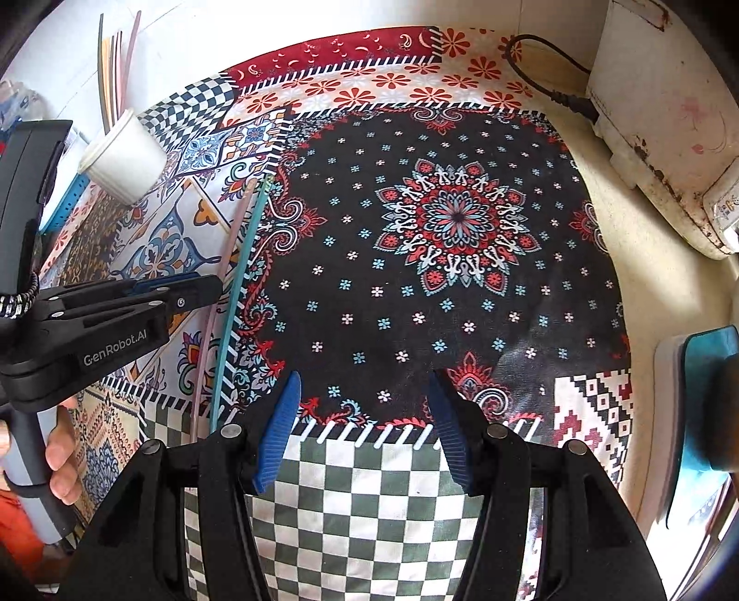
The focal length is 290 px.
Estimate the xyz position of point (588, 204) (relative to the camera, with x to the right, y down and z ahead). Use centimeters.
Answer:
(17.0, -7.6, 15.3)

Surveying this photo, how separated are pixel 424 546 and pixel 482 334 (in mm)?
122

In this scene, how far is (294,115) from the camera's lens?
228 mm

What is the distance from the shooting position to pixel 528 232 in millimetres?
155

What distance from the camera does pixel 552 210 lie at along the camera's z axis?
15.7 cm

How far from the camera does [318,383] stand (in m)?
0.149

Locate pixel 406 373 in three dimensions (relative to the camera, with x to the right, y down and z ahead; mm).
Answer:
(23, 35, 143)

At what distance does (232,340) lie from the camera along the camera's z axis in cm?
16.5

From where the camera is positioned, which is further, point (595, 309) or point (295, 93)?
point (295, 93)

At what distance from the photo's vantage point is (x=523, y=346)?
0.135 meters

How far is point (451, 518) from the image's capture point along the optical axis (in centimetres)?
11.3

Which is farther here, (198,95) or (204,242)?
(198,95)

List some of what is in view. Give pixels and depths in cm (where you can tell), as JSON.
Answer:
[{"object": "pink chopstick", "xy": [230, 241], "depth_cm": 19.0}, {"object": "cup", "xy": [123, 159]}]

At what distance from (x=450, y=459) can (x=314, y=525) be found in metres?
0.100

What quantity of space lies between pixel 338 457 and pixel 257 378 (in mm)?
65

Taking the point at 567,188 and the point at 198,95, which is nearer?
the point at 567,188

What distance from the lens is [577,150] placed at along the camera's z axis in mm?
170

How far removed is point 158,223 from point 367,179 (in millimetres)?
203
